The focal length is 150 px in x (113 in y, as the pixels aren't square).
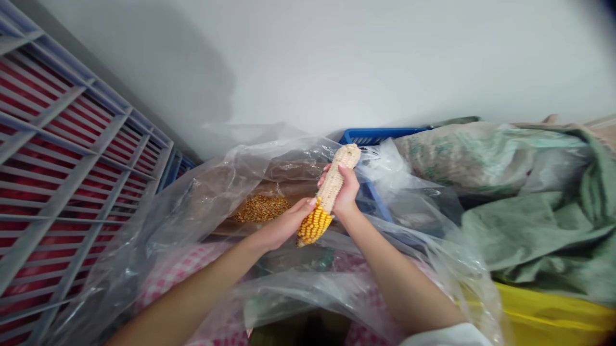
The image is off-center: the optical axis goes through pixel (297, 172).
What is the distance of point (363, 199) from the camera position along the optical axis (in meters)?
0.39

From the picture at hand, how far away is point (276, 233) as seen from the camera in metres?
0.20

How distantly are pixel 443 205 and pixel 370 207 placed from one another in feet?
0.52

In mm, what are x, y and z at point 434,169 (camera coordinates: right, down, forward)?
(374, -11, 413)

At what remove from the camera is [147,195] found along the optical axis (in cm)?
31.1

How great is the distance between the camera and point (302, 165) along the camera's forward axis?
444 millimetres

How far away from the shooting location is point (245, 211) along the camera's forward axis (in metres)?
0.68

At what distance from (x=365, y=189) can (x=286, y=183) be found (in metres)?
0.33

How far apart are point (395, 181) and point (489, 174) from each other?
0.17m

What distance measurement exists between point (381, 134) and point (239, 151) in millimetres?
528

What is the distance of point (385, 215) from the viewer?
0.35 metres

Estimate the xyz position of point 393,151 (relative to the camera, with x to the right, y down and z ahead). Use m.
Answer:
(0.300, -0.089, 0.471)

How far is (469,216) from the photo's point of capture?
0.998 ft

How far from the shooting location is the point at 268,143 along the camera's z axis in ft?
0.94

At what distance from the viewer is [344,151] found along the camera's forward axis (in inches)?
9.87

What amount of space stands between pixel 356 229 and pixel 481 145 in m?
0.41

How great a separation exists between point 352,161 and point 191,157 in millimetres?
650

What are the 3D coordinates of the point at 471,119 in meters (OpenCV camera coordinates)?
(0.593, -0.243, 0.513)
